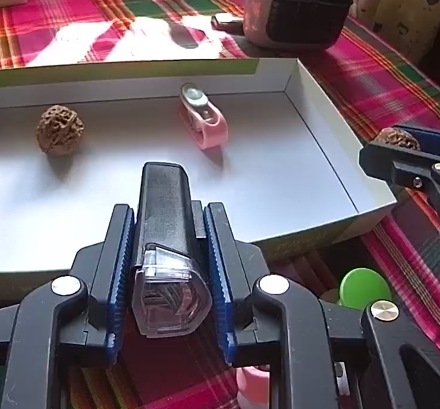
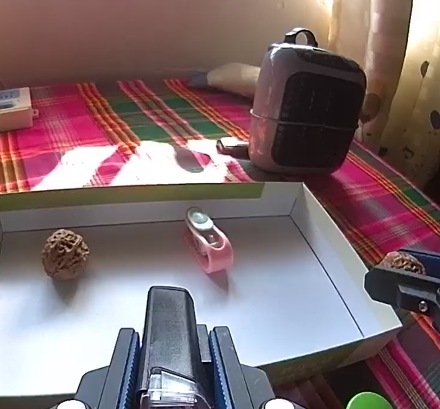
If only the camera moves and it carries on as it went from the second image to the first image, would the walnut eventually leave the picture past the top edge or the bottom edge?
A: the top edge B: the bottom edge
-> A
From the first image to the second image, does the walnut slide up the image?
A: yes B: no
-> B
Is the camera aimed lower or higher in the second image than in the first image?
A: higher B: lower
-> A
